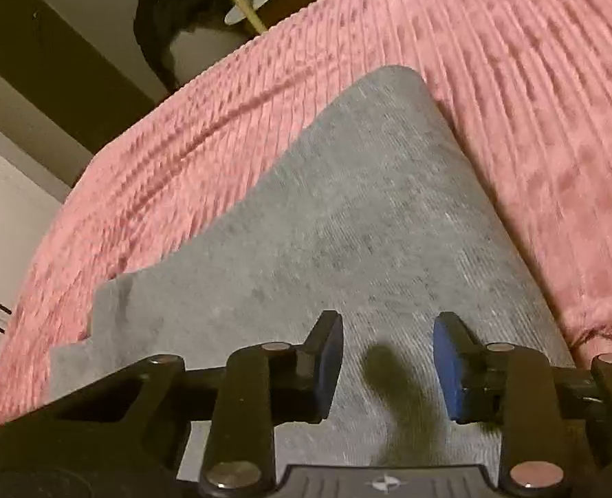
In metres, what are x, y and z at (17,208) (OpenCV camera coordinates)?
(-0.997, -0.118, 1.572)

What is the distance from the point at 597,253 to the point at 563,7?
0.519 ft

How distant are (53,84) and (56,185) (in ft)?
5.096

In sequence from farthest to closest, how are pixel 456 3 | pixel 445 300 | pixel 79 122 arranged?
pixel 79 122, pixel 456 3, pixel 445 300

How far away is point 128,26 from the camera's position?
2.468 meters

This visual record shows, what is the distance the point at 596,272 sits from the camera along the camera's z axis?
0.536 feet

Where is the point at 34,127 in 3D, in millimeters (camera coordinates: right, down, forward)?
(-1848, -756, 3050)

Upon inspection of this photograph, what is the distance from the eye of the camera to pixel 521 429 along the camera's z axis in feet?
0.219

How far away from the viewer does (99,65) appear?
2.738m

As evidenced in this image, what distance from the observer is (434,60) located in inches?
11.85

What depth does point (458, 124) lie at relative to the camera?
0.255 metres

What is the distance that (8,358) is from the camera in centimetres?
67.4

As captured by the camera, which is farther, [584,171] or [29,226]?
[29,226]

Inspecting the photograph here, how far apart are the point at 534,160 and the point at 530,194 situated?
0.018 m

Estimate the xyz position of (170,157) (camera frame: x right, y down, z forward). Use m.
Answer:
(-0.150, -0.097, 0.544)

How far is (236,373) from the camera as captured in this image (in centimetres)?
9.2

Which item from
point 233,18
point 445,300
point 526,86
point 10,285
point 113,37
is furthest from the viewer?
point 113,37

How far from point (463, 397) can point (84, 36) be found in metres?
3.115

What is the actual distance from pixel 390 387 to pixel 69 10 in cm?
303.0

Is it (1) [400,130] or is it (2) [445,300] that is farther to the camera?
(1) [400,130]

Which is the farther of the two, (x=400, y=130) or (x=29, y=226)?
(x=29, y=226)

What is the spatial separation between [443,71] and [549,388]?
251 millimetres

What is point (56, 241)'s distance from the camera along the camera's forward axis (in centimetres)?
76.7
